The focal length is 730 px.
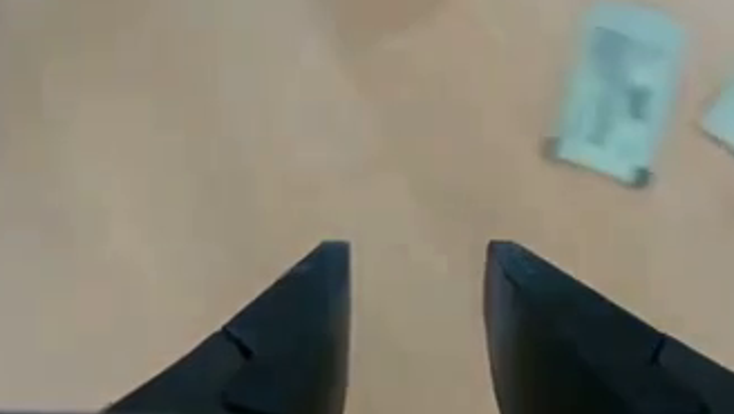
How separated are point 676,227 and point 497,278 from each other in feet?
0.544

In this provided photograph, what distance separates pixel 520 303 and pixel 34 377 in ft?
0.611

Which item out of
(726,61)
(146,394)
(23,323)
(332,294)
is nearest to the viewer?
(146,394)

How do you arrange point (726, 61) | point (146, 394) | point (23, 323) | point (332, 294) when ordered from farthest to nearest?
point (726, 61) > point (23, 323) > point (332, 294) > point (146, 394)

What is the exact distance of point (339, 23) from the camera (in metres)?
0.248

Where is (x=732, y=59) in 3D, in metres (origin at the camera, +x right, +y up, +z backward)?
(0.127, 0.052, -0.254)

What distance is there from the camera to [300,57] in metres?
0.245

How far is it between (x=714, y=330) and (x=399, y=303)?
0.102m

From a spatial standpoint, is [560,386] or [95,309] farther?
[95,309]

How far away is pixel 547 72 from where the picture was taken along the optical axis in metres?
0.250

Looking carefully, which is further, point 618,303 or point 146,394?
point 618,303

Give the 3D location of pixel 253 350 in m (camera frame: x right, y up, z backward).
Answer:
(-0.011, -0.014, -0.072)

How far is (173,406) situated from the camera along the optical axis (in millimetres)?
61

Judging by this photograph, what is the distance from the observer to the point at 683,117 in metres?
0.250

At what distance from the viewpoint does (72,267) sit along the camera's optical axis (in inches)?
9.07

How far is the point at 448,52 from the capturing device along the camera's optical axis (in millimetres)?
249

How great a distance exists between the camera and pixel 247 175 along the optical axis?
238mm

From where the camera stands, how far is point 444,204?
9.49 inches

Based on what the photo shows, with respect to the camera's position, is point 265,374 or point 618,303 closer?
point 265,374

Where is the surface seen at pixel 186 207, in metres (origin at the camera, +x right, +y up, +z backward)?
(-0.059, 0.000, -0.236)

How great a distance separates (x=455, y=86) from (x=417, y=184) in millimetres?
37

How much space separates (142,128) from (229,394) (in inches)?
7.54

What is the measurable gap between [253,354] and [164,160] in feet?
0.586
